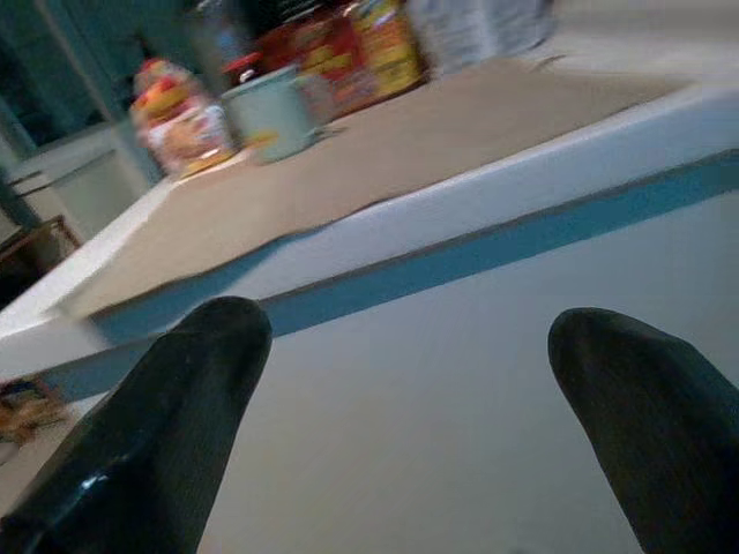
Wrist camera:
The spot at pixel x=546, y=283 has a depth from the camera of 308 millimeters.
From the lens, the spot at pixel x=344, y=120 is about 578 millimeters away.
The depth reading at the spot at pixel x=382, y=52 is 565 millimeters.
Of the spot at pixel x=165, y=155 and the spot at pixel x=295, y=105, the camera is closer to the spot at pixel x=295, y=105.
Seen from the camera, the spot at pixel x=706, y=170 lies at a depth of 265 millimeters.
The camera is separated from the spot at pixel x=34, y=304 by 353 millimeters.
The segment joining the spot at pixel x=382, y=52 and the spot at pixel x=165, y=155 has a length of 306 millimeters.
